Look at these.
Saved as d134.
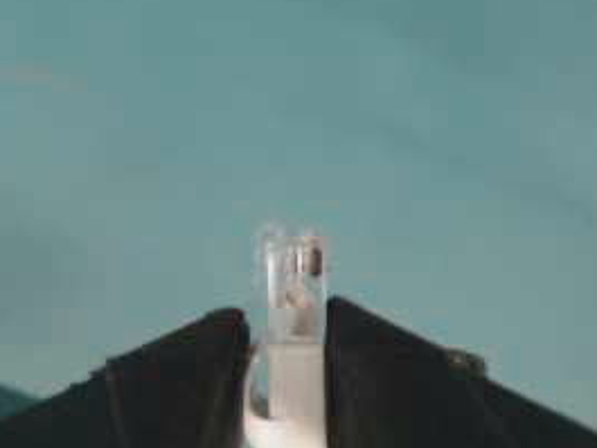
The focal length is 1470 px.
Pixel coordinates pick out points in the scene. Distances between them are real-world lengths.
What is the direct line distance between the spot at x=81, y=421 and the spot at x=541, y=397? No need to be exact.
14 cm

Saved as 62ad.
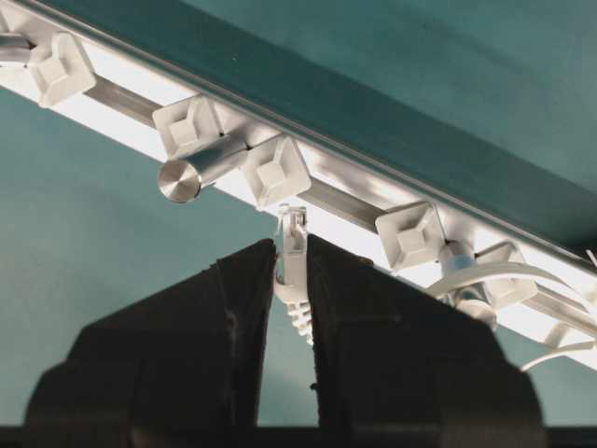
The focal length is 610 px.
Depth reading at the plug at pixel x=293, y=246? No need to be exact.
16 cm

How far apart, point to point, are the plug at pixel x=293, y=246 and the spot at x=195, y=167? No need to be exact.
3 cm

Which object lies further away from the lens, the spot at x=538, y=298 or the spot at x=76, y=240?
the spot at x=76, y=240

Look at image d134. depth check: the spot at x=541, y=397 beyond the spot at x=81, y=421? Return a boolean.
true

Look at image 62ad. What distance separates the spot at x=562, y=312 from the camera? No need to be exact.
21 cm

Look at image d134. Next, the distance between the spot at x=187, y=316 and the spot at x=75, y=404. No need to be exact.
13 cm

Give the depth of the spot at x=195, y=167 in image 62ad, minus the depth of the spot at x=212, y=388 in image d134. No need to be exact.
4 cm

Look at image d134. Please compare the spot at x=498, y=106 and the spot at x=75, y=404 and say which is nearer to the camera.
the spot at x=75, y=404

